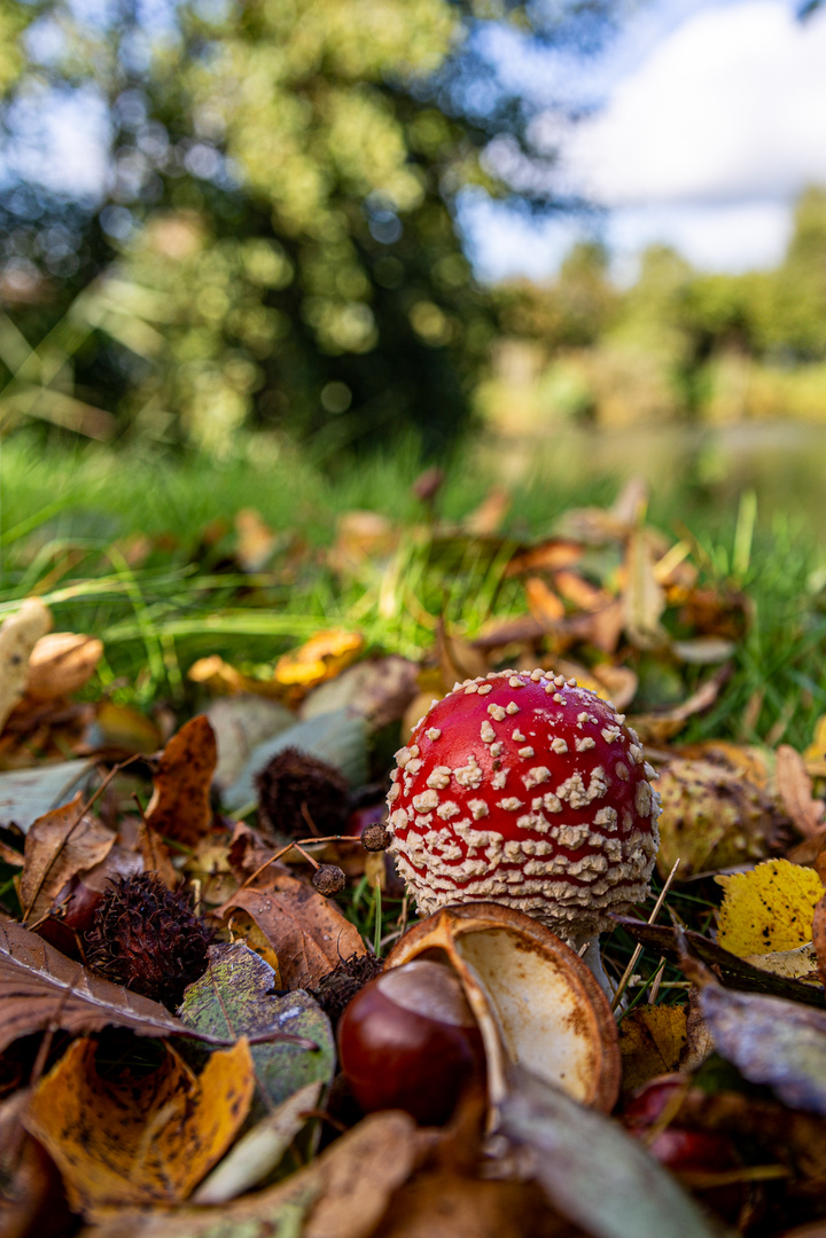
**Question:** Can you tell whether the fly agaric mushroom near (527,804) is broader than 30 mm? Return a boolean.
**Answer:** True

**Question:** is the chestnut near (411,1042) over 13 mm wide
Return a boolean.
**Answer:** True

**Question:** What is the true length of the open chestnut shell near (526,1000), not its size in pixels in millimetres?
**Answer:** 50

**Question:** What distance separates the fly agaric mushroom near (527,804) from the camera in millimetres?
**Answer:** 234

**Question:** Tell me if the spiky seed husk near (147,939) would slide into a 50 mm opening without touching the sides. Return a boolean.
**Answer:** True

